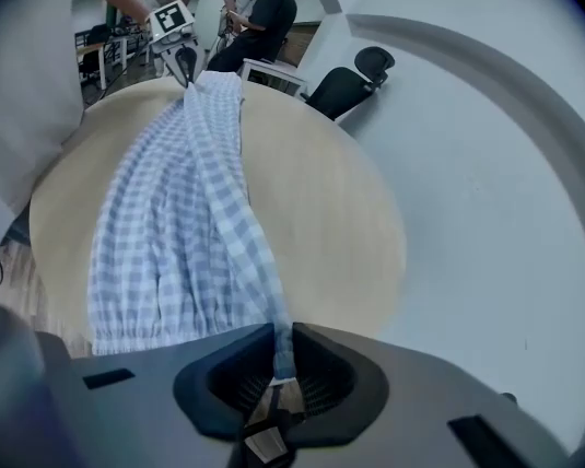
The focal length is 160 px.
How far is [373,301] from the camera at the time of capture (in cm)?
26.7

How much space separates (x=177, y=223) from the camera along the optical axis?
0.180m

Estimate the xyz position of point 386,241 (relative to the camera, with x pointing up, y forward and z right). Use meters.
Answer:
(-0.016, 0.378, 0.231)

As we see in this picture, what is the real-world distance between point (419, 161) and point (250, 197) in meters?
0.868

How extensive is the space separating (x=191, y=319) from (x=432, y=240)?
0.894 metres

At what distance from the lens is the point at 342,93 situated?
773 mm

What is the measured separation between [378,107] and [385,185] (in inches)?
27.82

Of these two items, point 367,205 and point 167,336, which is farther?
point 367,205

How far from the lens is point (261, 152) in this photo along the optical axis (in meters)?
0.329

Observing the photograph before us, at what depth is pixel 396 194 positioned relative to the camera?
79.6 cm

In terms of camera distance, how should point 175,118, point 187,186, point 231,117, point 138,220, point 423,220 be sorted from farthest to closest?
1. point 423,220
2. point 231,117
3. point 175,118
4. point 187,186
5. point 138,220

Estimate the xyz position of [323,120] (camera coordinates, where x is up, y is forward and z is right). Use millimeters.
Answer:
(492, 643, 135)

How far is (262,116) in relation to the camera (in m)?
0.428

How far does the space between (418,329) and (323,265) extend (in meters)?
0.790

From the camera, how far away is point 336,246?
0.942 feet

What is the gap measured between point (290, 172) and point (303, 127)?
282 millimetres

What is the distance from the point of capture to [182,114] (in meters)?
0.290

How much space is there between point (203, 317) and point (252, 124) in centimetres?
43.7

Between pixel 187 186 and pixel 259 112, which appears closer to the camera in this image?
pixel 187 186

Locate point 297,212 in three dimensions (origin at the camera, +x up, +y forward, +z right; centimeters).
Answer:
(3.7, 28.5, 0.9)

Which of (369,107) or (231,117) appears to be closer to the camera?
(231,117)

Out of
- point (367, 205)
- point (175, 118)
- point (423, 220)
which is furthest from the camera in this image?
point (423, 220)

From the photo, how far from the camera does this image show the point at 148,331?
11.5 cm
